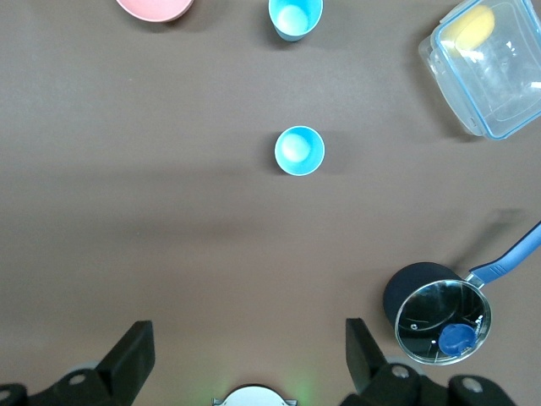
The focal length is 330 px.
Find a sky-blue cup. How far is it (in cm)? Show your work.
Position in the image: (299, 151)
Opposite edges: (275, 150), (324, 150)
Size in pixels = 324 - 275 = 49 px
Actual size: about 8.2 cm
Distance = focal length * actual size / size in pixels = 330 * 8.2 / 49 = 55.2 cm
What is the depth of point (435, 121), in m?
0.574
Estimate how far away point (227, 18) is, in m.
0.531
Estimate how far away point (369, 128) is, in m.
0.578
